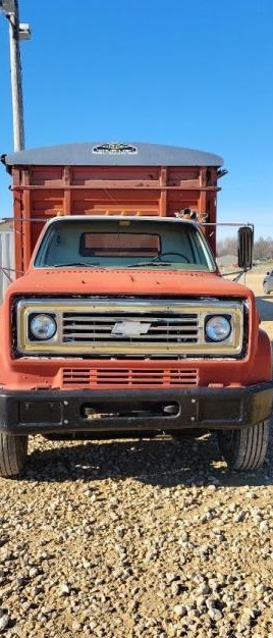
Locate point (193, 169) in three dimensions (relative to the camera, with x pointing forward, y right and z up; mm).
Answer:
(6924, 683, 1803)

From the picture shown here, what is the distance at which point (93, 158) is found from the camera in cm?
676

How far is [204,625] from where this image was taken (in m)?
2.53

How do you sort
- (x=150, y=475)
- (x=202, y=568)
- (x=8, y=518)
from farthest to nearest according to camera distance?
1. (x=150, y=475)
2. (x=8, y=518)
3. (x=202, y=568)

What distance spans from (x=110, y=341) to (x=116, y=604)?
1527 mm

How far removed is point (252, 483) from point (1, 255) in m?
11.0

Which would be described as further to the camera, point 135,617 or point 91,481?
point 91,481

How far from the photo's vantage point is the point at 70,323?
3583 millimetres

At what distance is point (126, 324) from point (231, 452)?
1394 mm

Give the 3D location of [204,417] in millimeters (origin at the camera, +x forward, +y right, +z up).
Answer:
(3644, 434, -630)

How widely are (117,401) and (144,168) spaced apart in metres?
4.04

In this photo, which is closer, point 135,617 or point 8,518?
point 135,617

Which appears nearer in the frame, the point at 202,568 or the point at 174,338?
the point at 202,568

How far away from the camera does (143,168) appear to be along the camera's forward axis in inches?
270

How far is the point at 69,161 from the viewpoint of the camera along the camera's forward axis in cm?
679

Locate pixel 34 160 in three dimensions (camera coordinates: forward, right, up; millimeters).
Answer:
(6783, -1215, 1880)

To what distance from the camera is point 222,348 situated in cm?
367

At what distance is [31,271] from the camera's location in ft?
14.6

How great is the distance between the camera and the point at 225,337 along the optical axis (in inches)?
145

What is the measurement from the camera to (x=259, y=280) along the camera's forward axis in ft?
141

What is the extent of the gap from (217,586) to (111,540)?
715 millimetres

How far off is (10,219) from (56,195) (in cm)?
139

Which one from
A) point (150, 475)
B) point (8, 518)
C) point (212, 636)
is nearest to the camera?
point (212, 636)
